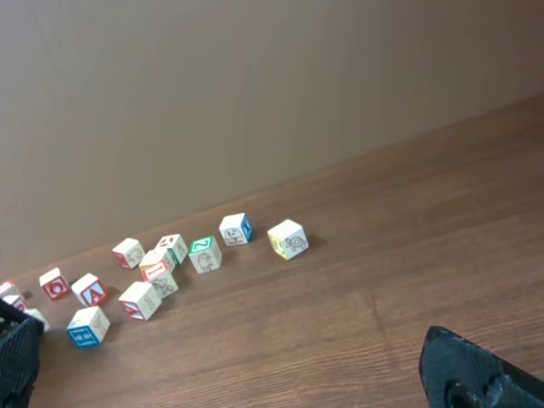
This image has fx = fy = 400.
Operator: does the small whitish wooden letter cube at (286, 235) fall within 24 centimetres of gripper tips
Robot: nope
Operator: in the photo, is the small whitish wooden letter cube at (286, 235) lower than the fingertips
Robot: nope
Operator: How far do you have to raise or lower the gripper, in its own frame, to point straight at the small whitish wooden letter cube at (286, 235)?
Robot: 15.0 centimetres down
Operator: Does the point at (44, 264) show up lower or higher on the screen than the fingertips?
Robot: higher
